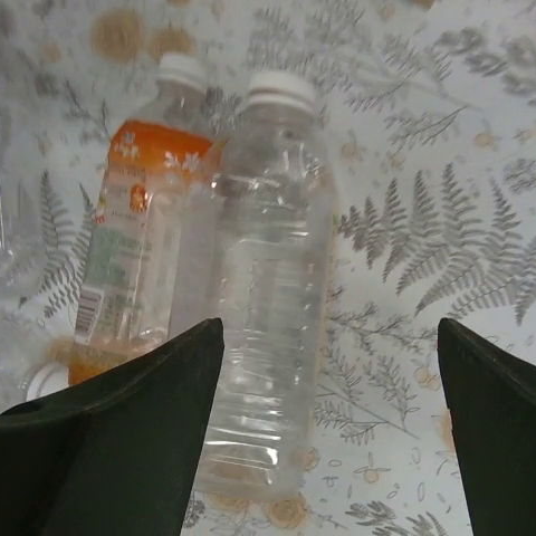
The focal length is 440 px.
Which vertical direction in the frame gets the white bottle cap at (178, 67) over to the round white cap at (50, 380)?
down
Should the robot shift its gripper right or left to close the space between the gripper and the round white cap at (50, 380)?
left
In this photo, is the white bottle cap at (178, 67) on the right or the left side of the gripper?
left
